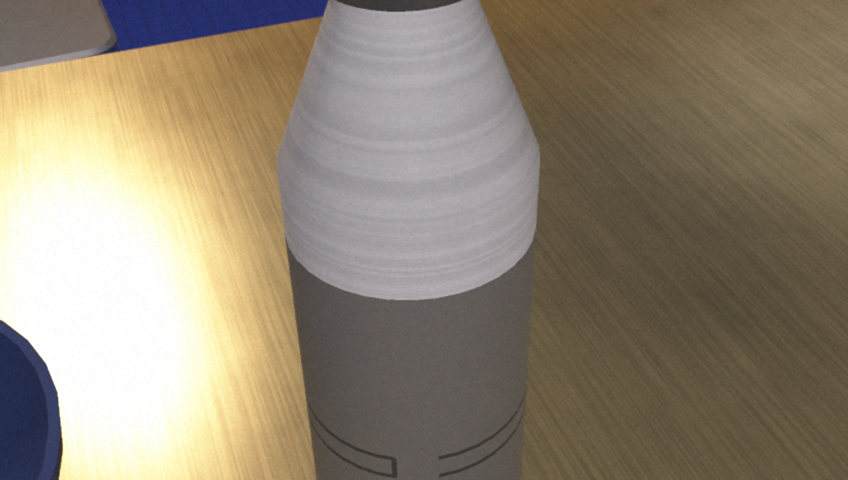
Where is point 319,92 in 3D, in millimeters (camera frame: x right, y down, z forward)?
(-18, -26, 179)

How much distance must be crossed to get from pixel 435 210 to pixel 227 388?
15.0 centimetres

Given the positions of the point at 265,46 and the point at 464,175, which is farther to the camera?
the point at 265,46

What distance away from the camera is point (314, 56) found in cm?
18.1

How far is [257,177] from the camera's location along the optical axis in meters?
0.39

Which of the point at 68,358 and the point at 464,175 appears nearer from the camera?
the point at 464,175

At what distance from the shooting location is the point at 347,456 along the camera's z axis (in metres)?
0.22

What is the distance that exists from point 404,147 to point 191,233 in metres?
0.21

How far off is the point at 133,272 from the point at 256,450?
0.314 ft

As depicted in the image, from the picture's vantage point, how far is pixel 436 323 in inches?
7.55

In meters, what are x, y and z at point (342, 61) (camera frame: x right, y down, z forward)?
(-0.014, -0.031, 0.174)

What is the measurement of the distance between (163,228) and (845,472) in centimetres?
23.9

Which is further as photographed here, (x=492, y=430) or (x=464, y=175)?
(x=492, y=430)

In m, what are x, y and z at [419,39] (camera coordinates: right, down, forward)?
(-0.001, -0.033, 0.169)

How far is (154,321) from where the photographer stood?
32.9 centimetres

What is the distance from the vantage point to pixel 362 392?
0.21 meters

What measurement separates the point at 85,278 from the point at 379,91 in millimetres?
210

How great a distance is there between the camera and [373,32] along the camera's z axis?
169 millimetres

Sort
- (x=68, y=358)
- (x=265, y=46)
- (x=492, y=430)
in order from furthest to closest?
(x=265, y=46), (x=68, y=358), (x=492, y=430)

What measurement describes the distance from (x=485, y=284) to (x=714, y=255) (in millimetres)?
182

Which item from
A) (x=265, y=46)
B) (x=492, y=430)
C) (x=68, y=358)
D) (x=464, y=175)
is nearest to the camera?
(x=464, y=175)

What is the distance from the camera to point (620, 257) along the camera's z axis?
0.35m

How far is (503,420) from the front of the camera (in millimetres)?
220
